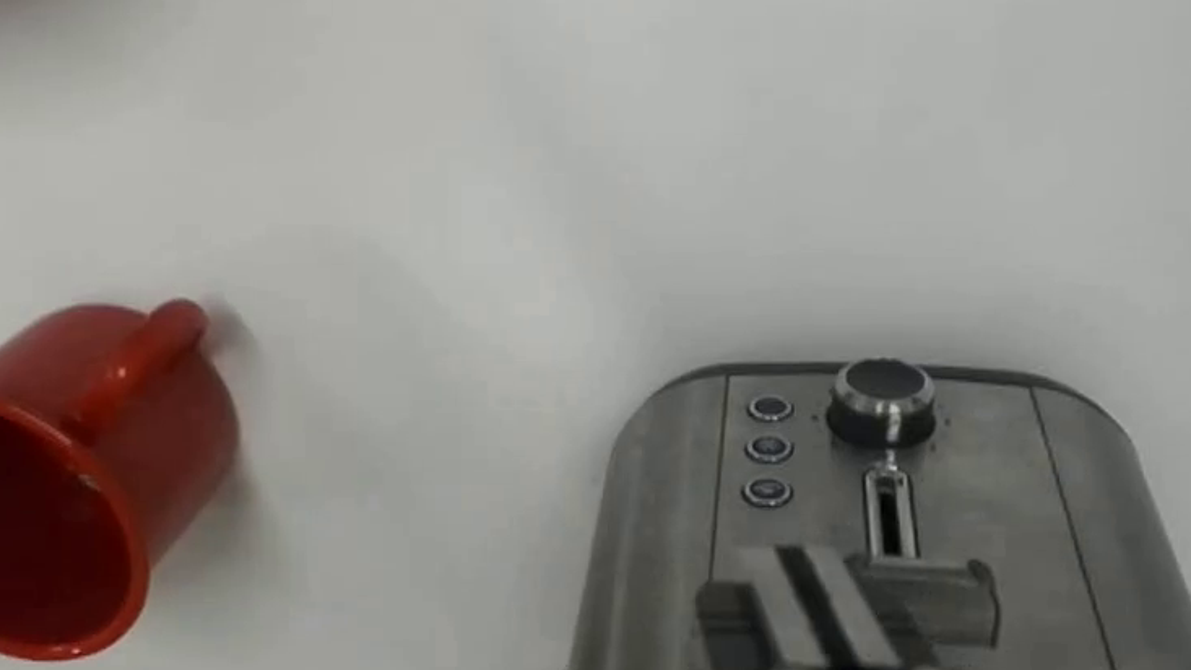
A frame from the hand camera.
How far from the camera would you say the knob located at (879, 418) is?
0.302m

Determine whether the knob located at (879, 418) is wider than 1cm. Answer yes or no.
Yes

